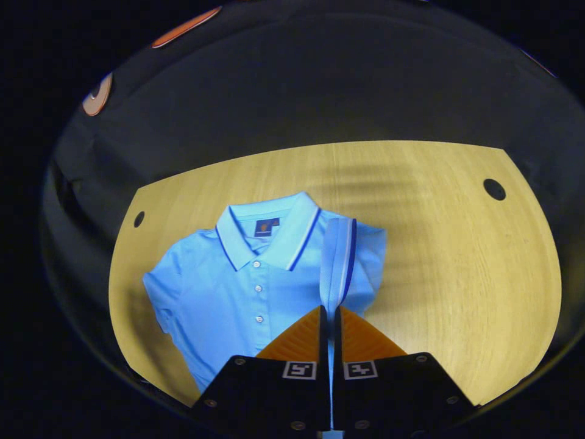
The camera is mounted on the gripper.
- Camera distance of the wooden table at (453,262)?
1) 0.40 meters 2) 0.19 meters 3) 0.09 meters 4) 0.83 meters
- 2
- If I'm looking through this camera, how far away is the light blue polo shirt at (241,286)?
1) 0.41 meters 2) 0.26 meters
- 2
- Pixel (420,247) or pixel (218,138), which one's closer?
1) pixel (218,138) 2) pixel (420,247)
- 2
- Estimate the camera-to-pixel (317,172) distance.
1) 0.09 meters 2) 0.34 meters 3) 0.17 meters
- 2
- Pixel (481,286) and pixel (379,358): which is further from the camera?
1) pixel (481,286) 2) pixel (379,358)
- 1
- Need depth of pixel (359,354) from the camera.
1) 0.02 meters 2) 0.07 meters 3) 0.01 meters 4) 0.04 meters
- 2
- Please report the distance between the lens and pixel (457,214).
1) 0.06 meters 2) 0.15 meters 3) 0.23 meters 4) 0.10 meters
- 3
